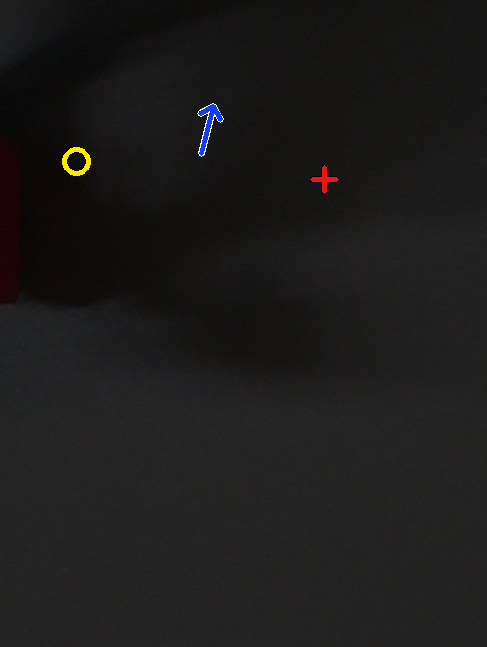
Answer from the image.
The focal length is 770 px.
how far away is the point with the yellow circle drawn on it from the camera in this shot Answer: 16.2 centimetres
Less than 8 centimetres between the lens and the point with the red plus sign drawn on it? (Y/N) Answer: N
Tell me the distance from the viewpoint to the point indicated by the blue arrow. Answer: 14.9 centimetres
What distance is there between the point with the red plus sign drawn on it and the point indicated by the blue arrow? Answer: 2.7 centimetres
